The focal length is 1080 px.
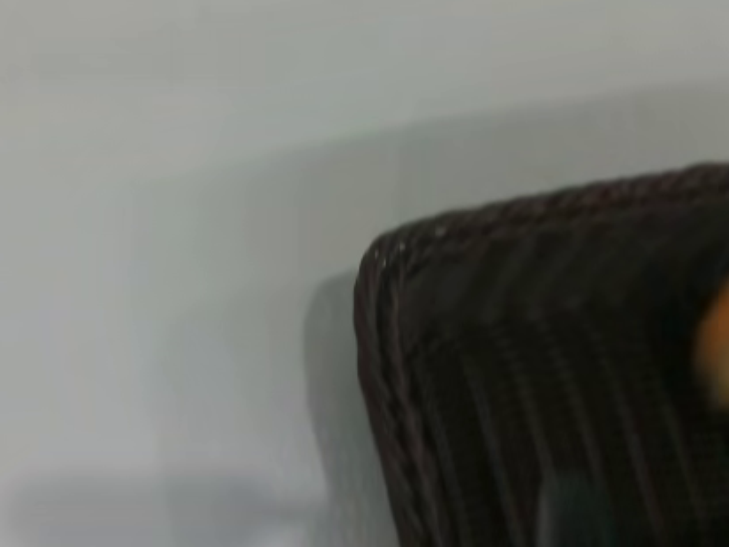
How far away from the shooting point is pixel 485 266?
0.42 m

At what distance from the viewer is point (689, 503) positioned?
47.3 cm

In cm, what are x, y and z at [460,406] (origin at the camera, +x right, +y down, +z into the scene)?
(4.2, 5.8, 47.0)

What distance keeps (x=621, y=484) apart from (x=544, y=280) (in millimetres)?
99

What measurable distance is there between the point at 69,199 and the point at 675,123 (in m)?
0.29

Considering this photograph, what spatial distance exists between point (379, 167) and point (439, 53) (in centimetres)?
6.7

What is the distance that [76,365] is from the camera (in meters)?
0.46

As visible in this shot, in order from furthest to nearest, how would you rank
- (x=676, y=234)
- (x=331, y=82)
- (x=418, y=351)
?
(x=331, y=82) > (x=418, y=351) > (x=676, y=234)

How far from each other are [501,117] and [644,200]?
13.2 centimetres

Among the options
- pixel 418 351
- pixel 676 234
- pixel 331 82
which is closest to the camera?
pixel 676 234

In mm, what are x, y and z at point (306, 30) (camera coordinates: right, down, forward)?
(-27, -115, 518)

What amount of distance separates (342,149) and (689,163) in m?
0.17

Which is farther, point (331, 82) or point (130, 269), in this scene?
point (331, 82)

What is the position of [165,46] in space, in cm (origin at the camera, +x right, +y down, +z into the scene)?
(-9.1, -10.4, 50.5)

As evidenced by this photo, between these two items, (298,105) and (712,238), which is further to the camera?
(298,105)

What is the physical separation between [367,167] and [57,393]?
17.1 cm

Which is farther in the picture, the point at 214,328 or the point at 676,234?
the point at 214,328

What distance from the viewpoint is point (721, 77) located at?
1.797 feet

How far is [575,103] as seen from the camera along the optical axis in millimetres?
531

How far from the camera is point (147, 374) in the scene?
465mm

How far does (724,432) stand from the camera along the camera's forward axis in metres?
0.48

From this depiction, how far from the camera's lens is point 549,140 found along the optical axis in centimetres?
52.4

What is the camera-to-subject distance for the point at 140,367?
465 mm
